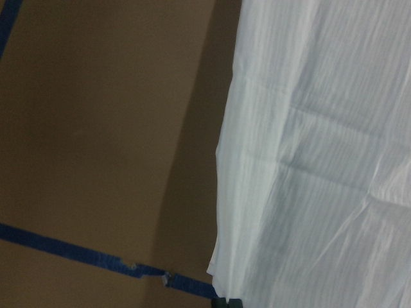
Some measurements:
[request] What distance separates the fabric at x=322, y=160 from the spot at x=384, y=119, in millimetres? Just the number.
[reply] 57
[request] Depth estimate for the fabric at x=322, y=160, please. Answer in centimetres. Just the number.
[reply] 21.3
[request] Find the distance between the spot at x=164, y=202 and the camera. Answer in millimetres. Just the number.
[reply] 203
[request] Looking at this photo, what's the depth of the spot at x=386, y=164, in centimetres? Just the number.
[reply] 21.7
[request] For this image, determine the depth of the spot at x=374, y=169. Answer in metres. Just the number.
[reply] 0.216
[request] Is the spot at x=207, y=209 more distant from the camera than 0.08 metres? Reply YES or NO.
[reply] YES.
